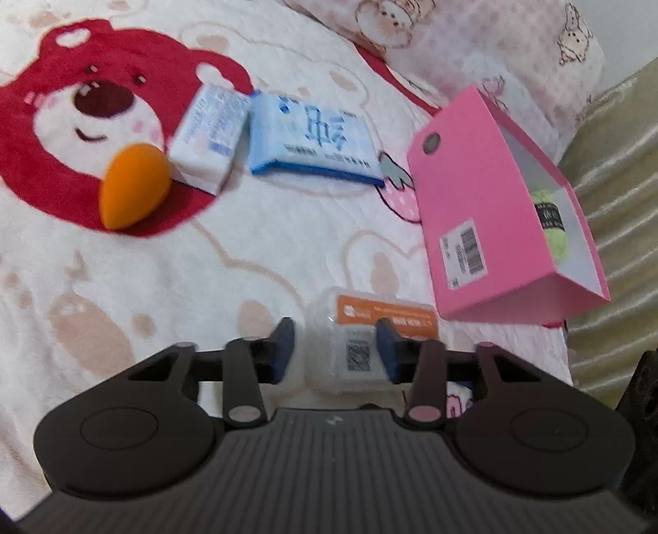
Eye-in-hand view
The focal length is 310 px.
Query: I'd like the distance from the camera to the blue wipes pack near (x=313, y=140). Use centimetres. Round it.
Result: Around 23 centimetres
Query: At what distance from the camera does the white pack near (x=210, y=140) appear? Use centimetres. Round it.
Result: Around 18 centimetres
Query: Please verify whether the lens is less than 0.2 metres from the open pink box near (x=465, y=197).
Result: Nope
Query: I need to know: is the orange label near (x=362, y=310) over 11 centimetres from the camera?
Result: Yep
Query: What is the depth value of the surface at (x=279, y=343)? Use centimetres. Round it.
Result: Around 11 centimetres
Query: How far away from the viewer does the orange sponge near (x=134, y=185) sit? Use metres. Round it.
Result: Around 0.13 metres
